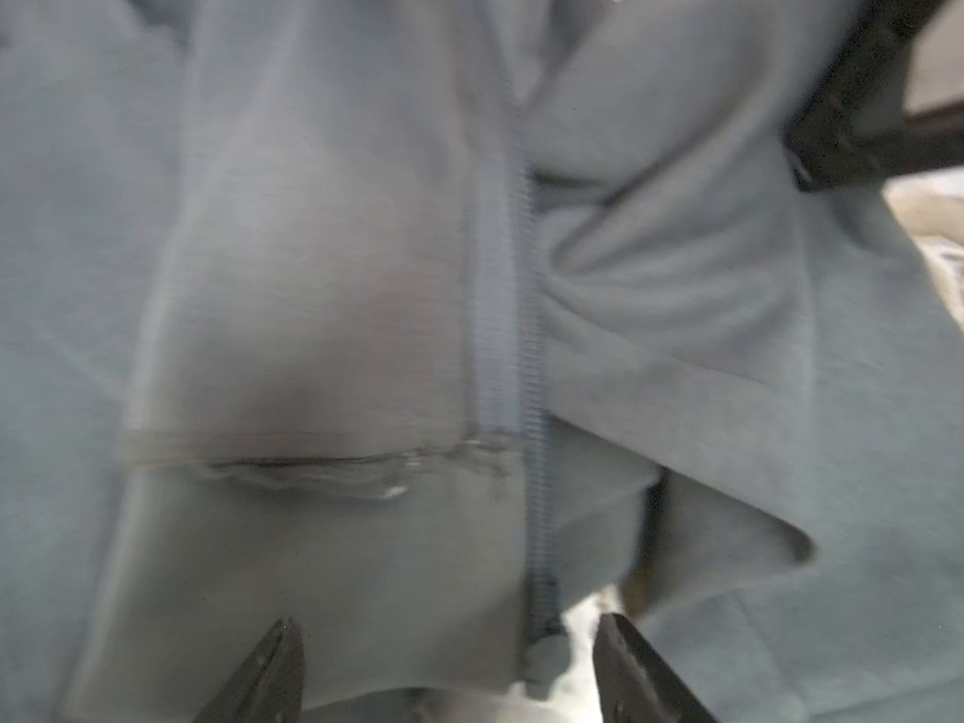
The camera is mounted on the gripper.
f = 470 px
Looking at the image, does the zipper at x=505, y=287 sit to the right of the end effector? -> Yes
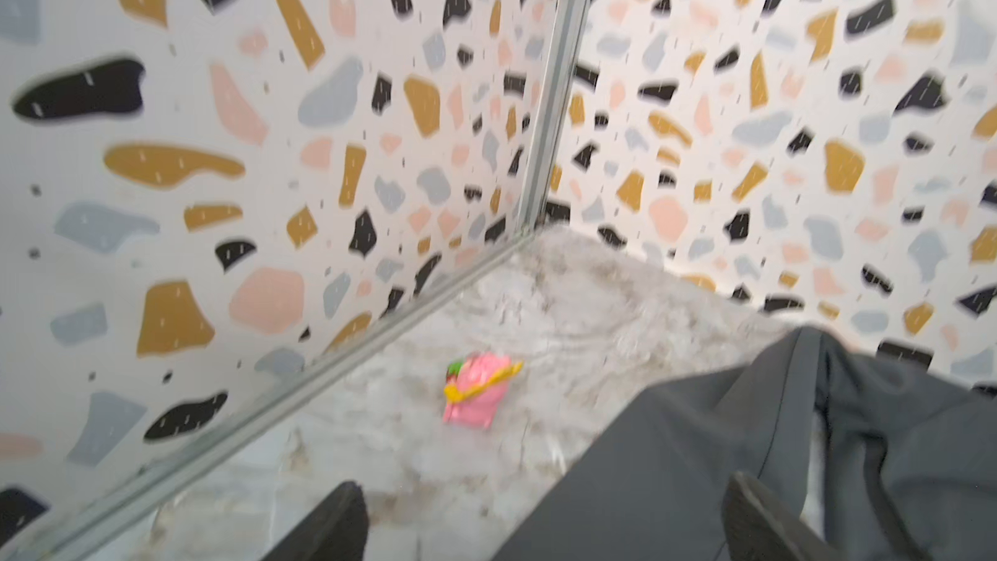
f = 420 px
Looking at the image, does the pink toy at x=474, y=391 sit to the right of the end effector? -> No
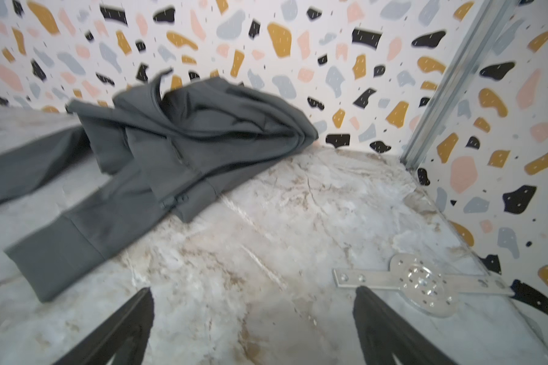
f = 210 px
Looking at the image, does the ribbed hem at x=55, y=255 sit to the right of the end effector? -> No
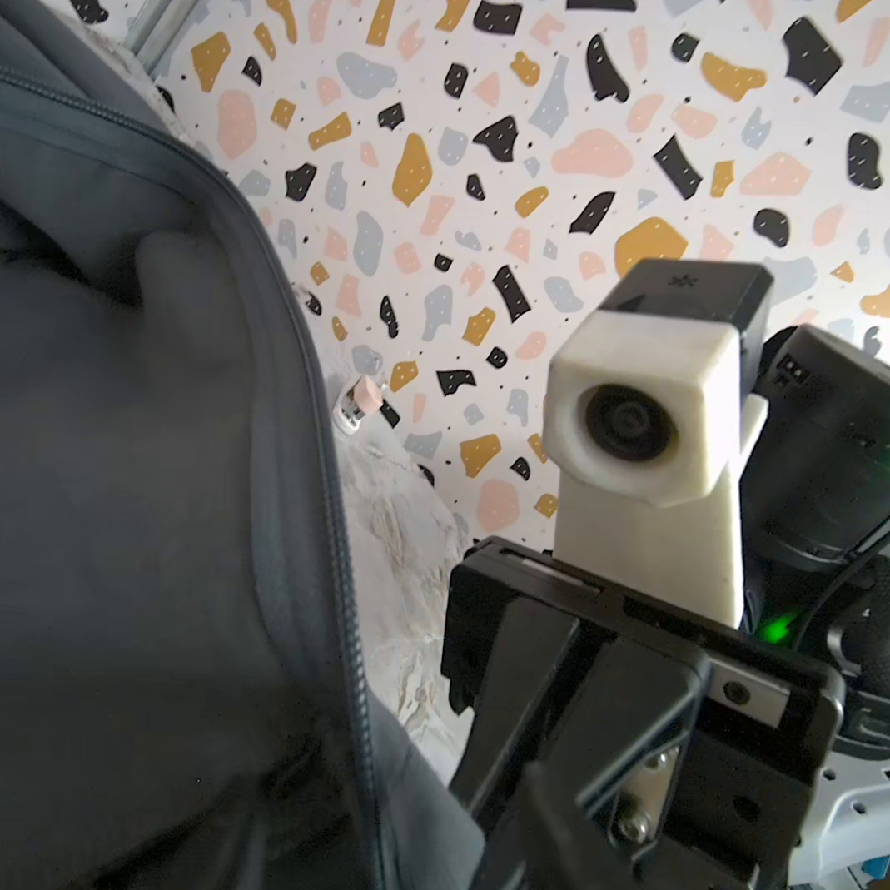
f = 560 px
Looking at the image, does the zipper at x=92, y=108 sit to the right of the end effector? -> No
